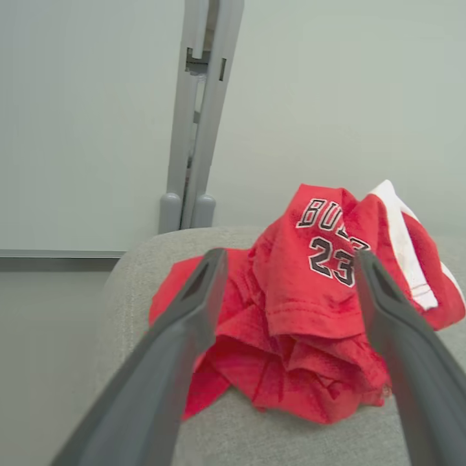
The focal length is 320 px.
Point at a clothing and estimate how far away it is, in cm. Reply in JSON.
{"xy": [291, 353], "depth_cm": 22.6}
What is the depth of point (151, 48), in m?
0.481
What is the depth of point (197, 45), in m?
0.501
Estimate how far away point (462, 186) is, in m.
0.896
